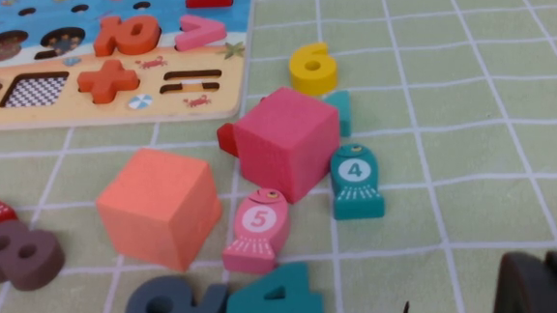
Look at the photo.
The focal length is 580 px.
### If a waterline drawn on the image rose steadily from its bottom edge, which of the pink cube at pixel (287,139) or the orange cube at pixel (161,209) would it reach first?
the orange cube

### If a grasp were aimed at the exact centre of this view, on which side of the board at pixel (51,18) would the gripper close, right or left?
right

### If a line-scan sensor read this frame column by column starting from the right edge, which would it capture first, the pink cube at pixel (287,139) or the orange cube at pixel (161,209)?
the pink cube

### To tow the orange cube at pixel (161,209) over to the pink cube at pixel (287,139), which way should the robot drag it, right or left?
right

